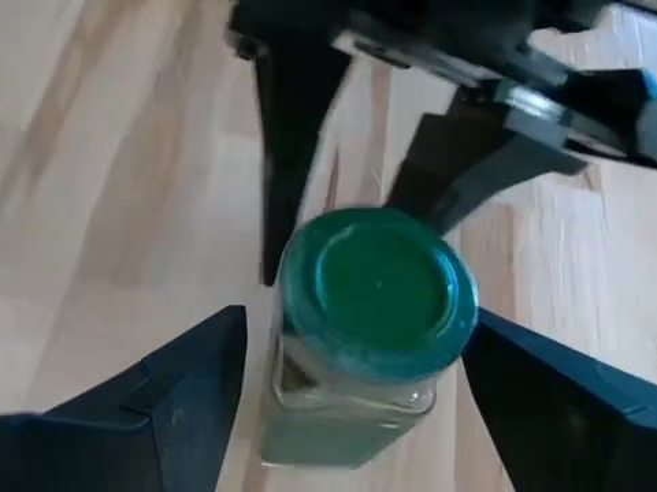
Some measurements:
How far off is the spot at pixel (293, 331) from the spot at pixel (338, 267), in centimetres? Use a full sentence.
As the crow flies, the spot at pixel (338, 267) to the spot at pixel (293, 331) is 1.7 centimeters.
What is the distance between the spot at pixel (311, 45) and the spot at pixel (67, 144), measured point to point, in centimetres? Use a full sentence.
A straight line from the spot at pixel (311, 45) to the spot at pixel (67, 144) would be 16.3 centimeters long.
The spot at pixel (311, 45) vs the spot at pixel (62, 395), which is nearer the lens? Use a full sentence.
In the depth comparison of the spot at pixel (311, 45) and the spot at pixel (62, 395), the closer one is the spot at pixel (311, 45).
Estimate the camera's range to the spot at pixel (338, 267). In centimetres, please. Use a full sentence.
The camera depth at the spot at pixel (338, 267) is 9.6 centimeters.
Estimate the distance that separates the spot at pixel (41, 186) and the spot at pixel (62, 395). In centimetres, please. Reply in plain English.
Straight-line distance, the spot at pixel (41, 186) to the spot at pixel (62, 395): 9.6 centimeters.
